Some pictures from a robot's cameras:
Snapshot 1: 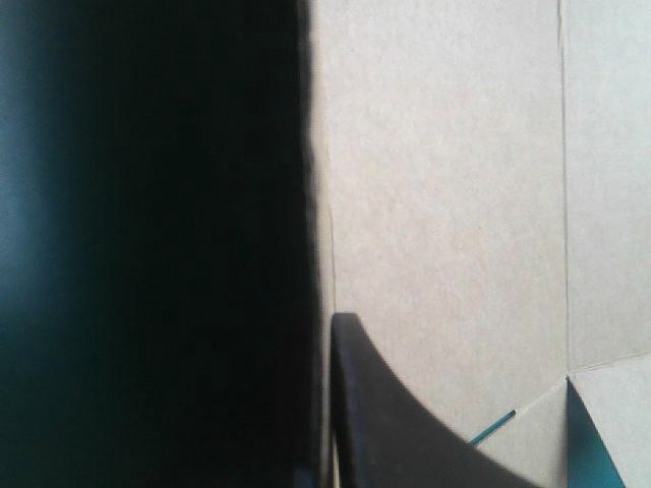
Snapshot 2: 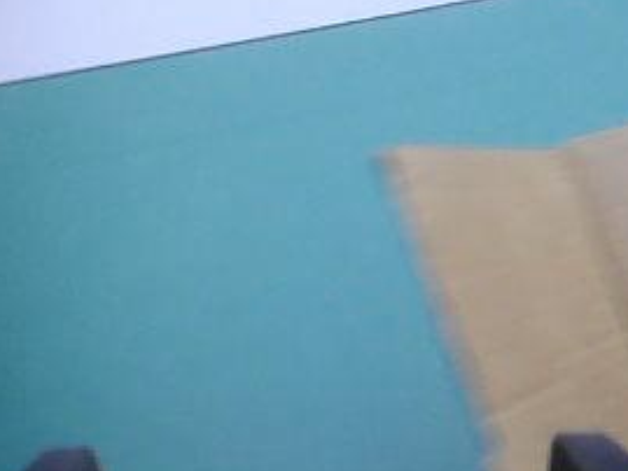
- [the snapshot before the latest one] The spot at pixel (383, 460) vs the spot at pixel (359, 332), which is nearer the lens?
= spot at pixel (383, 460)
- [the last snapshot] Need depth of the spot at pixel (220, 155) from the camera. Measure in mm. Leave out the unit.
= 535
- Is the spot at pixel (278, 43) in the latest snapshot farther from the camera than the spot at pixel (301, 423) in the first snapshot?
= Yes
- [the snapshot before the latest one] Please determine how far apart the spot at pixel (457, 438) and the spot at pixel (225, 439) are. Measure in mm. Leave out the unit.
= 32
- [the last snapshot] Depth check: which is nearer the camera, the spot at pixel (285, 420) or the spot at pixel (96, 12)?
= spot at pixel (285, 420)
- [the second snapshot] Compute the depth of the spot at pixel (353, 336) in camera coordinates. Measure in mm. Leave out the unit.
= 488
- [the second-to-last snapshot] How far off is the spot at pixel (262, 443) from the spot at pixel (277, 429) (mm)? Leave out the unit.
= 4
